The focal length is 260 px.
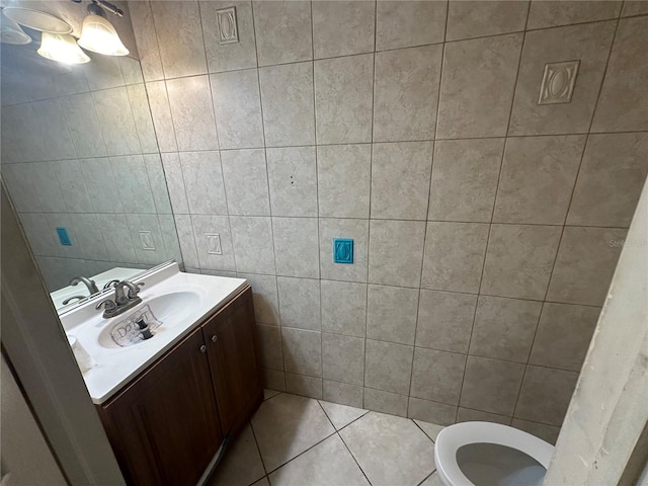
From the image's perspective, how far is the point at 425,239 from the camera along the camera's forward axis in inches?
45.3

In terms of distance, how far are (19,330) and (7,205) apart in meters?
0.17

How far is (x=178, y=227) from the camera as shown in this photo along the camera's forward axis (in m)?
1.47

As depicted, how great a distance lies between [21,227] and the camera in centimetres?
37

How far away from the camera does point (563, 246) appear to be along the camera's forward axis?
40.0 inches

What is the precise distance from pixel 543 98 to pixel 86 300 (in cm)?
192

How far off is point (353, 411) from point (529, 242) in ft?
4.23

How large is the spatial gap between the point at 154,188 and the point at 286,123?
0.82 metres

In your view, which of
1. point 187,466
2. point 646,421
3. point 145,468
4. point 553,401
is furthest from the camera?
point 553,401

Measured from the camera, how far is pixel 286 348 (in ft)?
5.08

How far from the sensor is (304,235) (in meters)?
1.29

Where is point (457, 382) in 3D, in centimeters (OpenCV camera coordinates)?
(68, 71, 133)

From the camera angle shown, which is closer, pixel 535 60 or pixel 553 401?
pixel 535 60

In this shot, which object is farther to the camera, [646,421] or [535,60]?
[535,60]

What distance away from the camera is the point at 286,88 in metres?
1.11

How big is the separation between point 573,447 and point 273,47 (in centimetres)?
143

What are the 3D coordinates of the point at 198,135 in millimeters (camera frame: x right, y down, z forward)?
(-606, -522, 1261)

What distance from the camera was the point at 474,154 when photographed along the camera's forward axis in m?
1.01

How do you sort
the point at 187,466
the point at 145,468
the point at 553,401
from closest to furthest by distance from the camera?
1. the point at 145,468
2. the point at 187,466
3. the point at 553,401

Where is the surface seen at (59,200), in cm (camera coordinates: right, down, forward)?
(-106, -17, 105)

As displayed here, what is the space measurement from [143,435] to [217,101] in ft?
4.31

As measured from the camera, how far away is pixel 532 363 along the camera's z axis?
1.19 metres

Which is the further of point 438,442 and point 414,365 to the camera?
point 414,365
